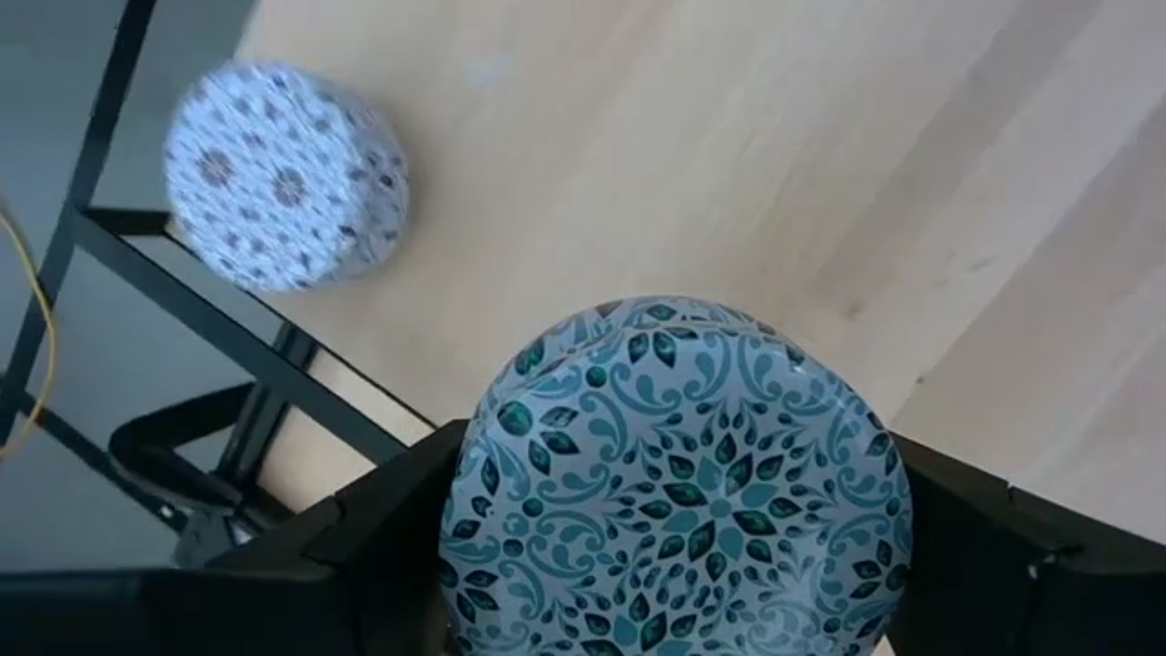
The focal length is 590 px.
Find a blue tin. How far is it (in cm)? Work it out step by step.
Pixel: (283, 175)
Edge pixels: (164, 176), (409, 176)
Apparent size = 409 - 164 = 245 px
True size ≈ 6.7 cm
Depth = focal length * true size / apparent size = 590 * 6.7 / 245 = 16.1 cm
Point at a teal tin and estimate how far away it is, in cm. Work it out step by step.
Pixel: (675, 481)
Edge pixels: (456, 475), (906, 475)
Apparent size = 906 - 456 = 450 px
True size ≈ 5.7 cm
Depth = focal length * true size / apparent size = 590 * 5.7 / 450 = 7.5 cm
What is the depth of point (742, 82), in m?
0.162
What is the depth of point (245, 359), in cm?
17.8
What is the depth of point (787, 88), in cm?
16.0
